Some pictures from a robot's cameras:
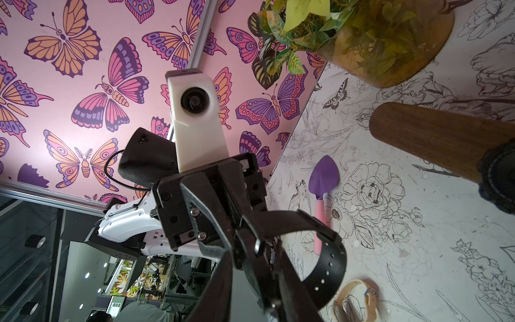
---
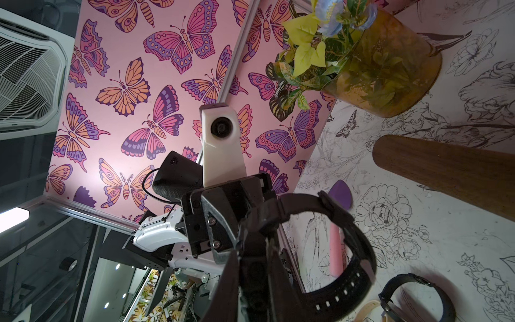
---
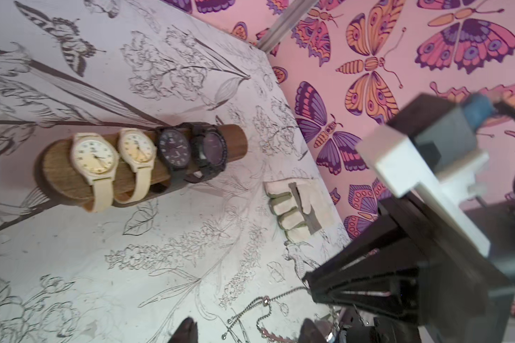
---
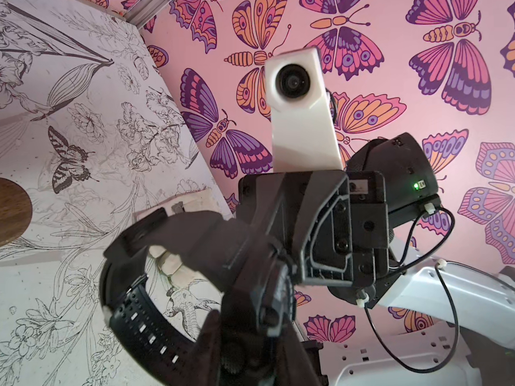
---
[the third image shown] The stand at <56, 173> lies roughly 17.4 centimetres from the fingertips.
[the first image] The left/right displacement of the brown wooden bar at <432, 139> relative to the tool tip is 18.4 centimetres to the right.
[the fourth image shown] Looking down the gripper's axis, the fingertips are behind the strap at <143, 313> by 2.2 centimetres.
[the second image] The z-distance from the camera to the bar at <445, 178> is 19.0 centimetres.
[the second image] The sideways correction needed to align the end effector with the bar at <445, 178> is 20.1 centimetres to the right.
